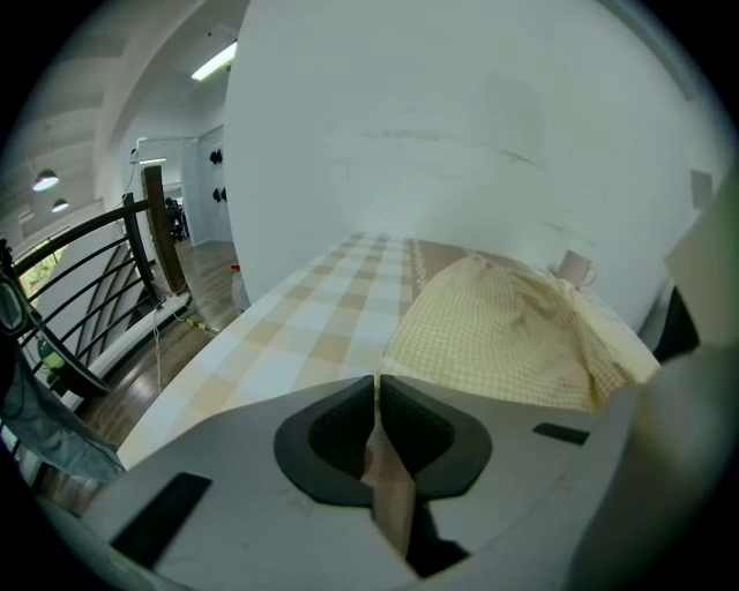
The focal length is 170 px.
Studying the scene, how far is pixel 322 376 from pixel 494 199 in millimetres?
554

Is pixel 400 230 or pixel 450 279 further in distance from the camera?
pixel 400 230

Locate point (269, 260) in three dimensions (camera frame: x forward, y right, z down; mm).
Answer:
(639, -408, -134)

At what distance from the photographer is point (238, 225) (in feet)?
1.93

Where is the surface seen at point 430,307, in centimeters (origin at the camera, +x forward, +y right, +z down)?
(19.9, 7.0, 1.7)

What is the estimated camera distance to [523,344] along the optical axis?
14.7 cm

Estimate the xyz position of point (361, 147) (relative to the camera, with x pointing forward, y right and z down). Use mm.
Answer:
(388, -24, -396)

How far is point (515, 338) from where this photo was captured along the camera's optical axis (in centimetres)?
15.5

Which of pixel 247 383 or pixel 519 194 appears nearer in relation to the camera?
pixel 247 383

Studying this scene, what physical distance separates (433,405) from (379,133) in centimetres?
55.7

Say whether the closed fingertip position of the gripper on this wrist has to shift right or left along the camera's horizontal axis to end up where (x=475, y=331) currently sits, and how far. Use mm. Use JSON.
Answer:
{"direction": "right", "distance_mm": 103}

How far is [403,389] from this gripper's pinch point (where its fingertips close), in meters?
0.03

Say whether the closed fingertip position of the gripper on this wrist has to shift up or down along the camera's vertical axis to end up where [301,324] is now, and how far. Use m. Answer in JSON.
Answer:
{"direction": "up", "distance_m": 0.021}

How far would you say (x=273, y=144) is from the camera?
413 mm

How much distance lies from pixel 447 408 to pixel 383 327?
4.37 inches

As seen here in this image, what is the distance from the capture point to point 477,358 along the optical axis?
13.6 cm

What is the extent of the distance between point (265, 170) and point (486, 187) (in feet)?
2.25

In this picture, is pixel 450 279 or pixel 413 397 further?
pixel 450 279

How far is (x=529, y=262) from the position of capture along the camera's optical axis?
1.404 feet

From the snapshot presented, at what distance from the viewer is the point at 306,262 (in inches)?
23.86

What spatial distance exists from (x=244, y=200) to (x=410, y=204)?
60.6cm

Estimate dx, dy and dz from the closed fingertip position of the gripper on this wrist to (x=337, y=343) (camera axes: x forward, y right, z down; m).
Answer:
(0.041, -0.038, -0.008)

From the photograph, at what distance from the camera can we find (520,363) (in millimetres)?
126

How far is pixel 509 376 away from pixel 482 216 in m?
0.45

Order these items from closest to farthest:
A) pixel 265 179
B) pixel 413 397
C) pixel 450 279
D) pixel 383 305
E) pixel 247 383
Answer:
pixel 413 397 < pixel 247 383 < pixel 383 305 < pixel 450 279 < pixel 265 179

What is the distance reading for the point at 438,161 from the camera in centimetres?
36.9

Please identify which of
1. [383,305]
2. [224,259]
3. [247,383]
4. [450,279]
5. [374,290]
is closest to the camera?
[247,383]
